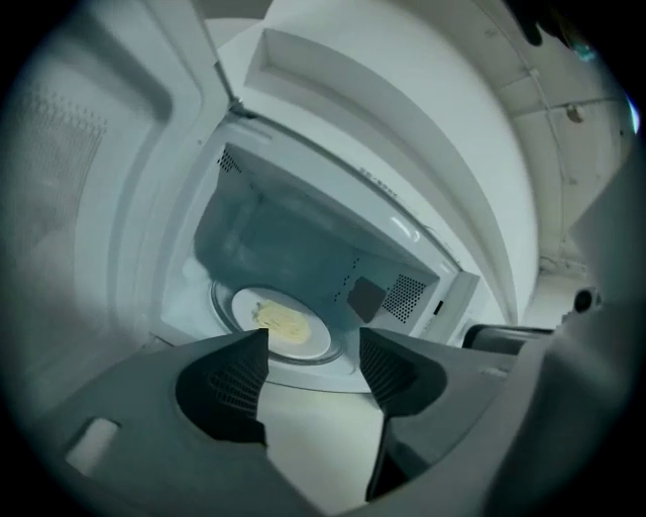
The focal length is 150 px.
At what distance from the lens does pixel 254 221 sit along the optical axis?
1.111 ft

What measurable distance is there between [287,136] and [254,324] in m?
0.212

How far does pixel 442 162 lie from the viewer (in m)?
0.469

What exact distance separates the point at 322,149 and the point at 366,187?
5.1cm

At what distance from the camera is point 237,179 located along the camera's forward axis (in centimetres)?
16.6

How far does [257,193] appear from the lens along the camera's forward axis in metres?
0.296

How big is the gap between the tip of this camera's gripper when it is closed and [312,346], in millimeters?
118

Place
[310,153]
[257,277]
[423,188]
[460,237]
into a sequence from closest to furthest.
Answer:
[310,153]
[257,277]
[423,188]
[460,237]

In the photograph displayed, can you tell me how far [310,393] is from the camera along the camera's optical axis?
0.569ft

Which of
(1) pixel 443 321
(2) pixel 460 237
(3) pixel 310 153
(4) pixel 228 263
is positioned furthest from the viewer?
(2) pixel 460 237

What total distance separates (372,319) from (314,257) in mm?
214

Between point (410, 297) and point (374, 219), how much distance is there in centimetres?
14.4

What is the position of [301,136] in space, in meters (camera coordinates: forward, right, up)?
(0.106, -0.017, 0.099)

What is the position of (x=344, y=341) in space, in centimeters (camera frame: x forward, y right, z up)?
(24.7, 4.0, -15.0)

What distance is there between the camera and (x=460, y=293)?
0.568 ft

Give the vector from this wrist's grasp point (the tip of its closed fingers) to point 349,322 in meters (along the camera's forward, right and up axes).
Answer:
(0.194, 0.050, -0.086)

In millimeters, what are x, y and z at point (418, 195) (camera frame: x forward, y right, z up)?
(548, 402, 258)

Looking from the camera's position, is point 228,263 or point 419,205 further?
point 419,205

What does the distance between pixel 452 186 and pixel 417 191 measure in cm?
23.4

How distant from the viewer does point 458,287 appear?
17.7cm

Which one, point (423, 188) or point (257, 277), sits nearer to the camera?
point (257, 277)

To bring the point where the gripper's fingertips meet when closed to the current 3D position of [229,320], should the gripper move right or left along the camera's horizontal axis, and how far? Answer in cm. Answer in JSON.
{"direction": "left", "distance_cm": 12.6}

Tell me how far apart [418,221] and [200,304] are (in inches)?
11.36

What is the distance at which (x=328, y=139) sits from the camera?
0.430 meters

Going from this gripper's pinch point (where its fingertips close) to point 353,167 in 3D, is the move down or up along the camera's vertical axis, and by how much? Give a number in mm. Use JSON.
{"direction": "up", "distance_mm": 133}

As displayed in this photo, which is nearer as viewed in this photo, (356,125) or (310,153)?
(310,153)

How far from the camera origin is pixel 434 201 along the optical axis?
0.575 meters
